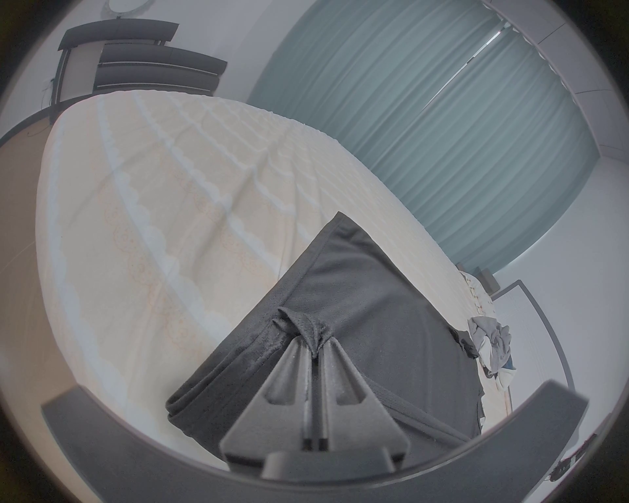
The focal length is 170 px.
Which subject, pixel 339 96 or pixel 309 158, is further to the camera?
pixel 339 96

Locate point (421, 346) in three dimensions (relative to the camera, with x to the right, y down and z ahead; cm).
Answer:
(15.7, 13.8, 20.3)

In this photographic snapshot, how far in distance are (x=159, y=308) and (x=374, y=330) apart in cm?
19.3

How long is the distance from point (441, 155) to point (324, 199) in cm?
146.9

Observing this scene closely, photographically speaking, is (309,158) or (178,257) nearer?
(178,257)

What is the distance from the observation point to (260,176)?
0.233 meters

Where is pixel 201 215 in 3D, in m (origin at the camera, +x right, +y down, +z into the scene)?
(-0.102, -0.033, 0.137)

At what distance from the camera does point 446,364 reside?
21.3 cm

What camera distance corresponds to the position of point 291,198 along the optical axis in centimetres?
24.0

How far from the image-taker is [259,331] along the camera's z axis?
0.342ft

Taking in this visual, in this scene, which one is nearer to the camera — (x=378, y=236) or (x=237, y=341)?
(x=237, y=341)

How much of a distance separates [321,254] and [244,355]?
13.0cm

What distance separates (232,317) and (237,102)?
0.612 metres

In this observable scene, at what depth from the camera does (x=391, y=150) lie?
124.9cm

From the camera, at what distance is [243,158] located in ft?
0.779

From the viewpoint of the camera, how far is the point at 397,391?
13.4 centimetres

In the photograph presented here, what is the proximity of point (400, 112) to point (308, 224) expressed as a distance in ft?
5.170

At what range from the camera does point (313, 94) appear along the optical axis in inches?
49.80

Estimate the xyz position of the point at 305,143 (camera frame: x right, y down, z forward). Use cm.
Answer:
(-2.7, -37.1, 52.0)

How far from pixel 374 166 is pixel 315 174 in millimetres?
1281

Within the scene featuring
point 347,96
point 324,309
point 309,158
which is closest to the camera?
point 324,309

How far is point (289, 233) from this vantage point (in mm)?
193

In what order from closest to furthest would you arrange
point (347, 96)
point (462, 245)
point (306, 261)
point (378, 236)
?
point (306, 261), point (378, 236), point (347, 96), point (462, 245)
